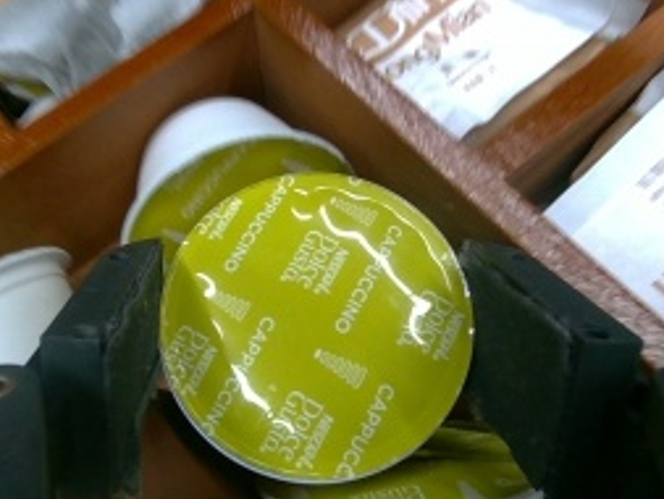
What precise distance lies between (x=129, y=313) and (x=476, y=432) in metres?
0.054

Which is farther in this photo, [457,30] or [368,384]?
[457,30]

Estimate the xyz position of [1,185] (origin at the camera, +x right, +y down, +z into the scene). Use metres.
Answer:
(-0.066, -0.013, 0.106)

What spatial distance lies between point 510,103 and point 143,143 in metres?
0.081

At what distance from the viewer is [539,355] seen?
0.236ft

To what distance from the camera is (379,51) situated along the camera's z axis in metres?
0.138

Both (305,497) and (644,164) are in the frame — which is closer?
(305,497)

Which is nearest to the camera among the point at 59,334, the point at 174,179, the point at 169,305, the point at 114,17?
the point at 59,334

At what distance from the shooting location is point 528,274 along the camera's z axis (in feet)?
0.263

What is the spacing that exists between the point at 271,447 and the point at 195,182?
5.4cm

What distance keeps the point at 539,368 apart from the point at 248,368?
3.8 cm

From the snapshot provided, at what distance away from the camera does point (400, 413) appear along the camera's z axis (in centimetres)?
8.8

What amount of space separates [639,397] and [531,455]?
0.014 meters

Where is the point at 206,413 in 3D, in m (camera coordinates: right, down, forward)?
(-0.018, 0.023, 0.080)

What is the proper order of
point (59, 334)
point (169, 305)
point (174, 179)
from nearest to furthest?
point (59, 334)
point (169, 305)
point (174, 179)

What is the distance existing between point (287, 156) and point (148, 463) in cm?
6.2

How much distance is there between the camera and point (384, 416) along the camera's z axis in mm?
90

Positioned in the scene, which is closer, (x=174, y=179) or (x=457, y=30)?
(x=174, y=179)

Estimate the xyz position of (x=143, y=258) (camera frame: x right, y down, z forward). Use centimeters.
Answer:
(-2.8, 0.1, 8.1)

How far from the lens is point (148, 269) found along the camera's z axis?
7.9 centimetres

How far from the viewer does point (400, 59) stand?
137 millimetres

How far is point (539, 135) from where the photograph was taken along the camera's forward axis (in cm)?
10.9

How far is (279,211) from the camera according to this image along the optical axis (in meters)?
0.088
